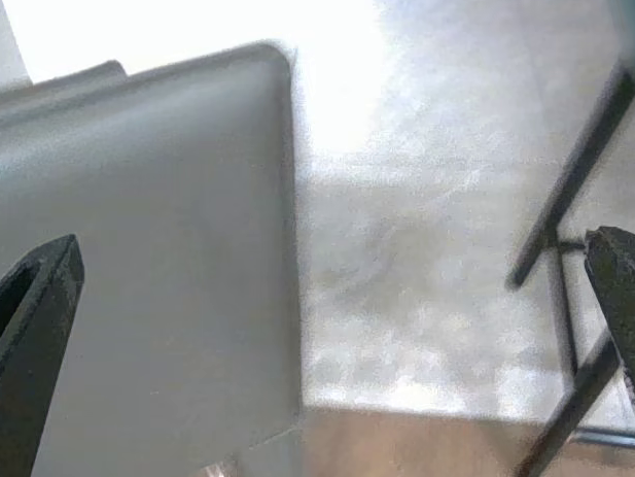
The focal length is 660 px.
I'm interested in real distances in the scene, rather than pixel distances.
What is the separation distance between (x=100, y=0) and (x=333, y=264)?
3.953 feet

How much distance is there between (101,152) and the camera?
196 millimetres

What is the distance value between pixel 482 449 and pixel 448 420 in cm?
6.2

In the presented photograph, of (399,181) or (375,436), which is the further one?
(399,181)

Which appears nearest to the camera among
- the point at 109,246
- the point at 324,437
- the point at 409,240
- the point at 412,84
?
the point at 109,246

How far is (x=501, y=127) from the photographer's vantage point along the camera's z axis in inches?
58.71

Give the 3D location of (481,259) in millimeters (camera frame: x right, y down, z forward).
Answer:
(292, 39, 1214)

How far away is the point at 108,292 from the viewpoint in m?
0.23

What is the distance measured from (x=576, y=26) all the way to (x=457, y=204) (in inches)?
30.88

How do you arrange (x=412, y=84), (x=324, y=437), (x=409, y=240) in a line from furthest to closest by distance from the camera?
(x=412, y=84), (x=409, y=240), (x=324, y=437)

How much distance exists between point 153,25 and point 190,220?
68.02 inches

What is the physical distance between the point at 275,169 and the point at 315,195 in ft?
3.63

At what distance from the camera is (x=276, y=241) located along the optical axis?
26.3 centimetres

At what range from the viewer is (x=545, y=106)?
1547 mm

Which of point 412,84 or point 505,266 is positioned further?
point 412,84

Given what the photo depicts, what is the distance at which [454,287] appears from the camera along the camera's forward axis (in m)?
1.17

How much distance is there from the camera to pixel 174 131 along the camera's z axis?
20.5 cm

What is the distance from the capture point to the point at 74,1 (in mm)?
1911

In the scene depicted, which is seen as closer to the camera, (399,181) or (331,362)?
(331,362)

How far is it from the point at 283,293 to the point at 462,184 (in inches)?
44.04

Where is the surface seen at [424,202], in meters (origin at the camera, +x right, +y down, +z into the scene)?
(0.206, -0.068, 1.321)

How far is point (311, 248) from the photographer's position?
1235 millimetres

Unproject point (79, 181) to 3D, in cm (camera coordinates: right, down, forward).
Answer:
(-7.1, -1.7, 19.7)
